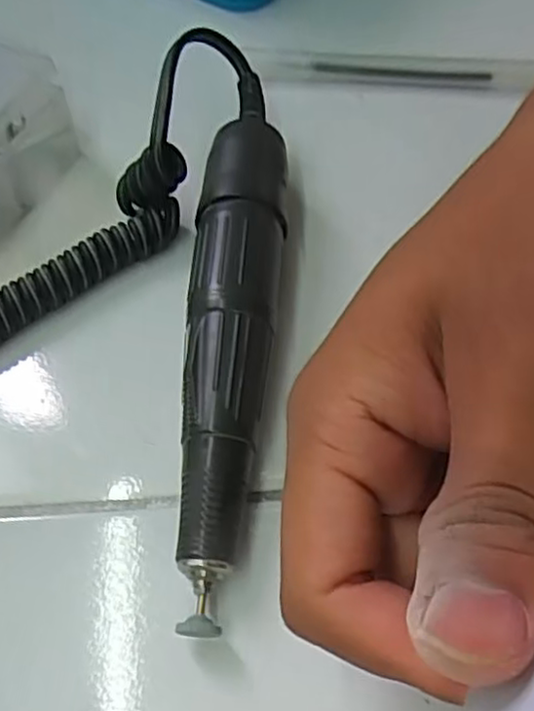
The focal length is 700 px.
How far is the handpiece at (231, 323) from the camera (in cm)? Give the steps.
Edge pixels: (256, 76), (199, 638)
Real size ~ 16.6 cm
Size in the image = sqrt((256 - 199)**2 + (638 - 76)**2) = 565 px
Depth = focal length * real size / size in the image = 700 * 16.6 / 565 = 20.6 cm
